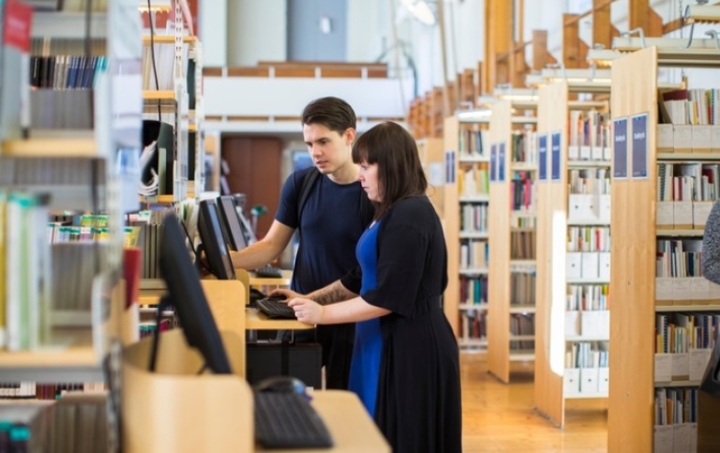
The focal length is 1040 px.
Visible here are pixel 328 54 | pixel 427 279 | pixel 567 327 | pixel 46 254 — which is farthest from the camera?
pixel 328 54

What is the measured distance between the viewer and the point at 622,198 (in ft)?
16.8

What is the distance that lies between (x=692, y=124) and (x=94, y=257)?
3.56 meters

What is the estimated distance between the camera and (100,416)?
2.33 m

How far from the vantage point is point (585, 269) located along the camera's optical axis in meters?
6.73

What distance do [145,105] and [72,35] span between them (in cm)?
239

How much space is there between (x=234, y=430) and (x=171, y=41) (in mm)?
2945

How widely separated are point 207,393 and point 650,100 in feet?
11.1

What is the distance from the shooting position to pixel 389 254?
3.20 m

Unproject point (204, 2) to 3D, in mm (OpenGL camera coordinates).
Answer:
(-2992, 4321, -20078)

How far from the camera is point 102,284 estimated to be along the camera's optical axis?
6.72 feet

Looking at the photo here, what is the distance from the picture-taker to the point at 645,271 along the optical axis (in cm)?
489

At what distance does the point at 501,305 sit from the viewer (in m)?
8.08

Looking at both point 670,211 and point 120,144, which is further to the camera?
point 670,211

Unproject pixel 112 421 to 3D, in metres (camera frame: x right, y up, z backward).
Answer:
(-0.51, -0.40, -2.14)

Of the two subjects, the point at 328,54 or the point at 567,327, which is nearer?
the point at 567,327

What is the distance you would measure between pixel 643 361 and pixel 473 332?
474cm

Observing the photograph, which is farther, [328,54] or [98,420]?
[328,54]

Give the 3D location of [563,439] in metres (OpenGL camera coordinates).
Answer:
(1.22, -1.27, -6.23)

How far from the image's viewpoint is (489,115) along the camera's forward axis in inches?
355

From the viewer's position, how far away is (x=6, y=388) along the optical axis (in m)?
4.53

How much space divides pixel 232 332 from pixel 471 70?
9297mm

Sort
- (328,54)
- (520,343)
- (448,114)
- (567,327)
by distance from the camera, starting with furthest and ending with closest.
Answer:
(328,54)
(448,114)
(520,343)
(567,327)
